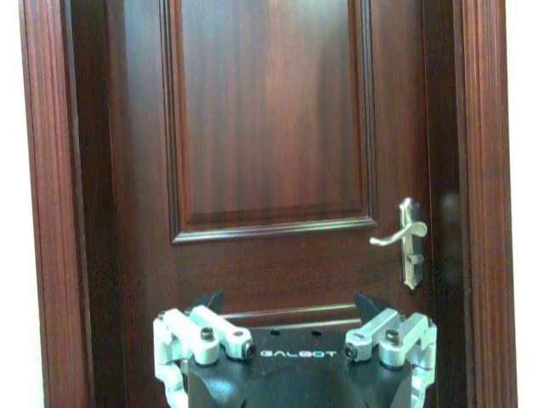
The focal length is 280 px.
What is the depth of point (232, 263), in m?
0.632
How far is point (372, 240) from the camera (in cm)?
58.3
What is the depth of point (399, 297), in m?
0.629
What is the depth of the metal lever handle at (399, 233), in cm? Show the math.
Actual size ~ 12.2 cm
Edges: (370, 240), (427, 227)
Apparent size = sqrt((427 - 370)**2 + (240 - 227)**2) = 58 px
Depth = focal length * actual size / apparent size = 280 * 12.2 / 58 = 58.9 cm
